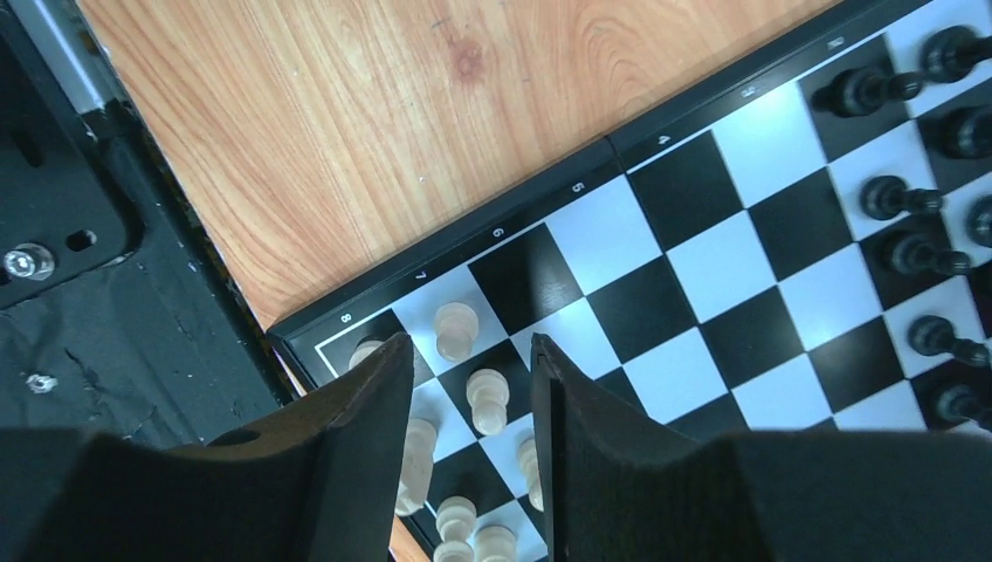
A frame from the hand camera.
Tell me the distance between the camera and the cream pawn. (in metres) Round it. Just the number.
0.18
